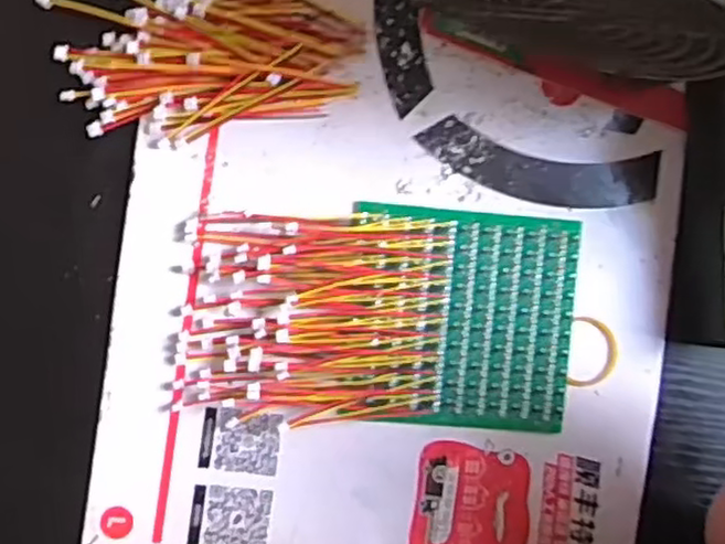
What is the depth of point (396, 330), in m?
0.325
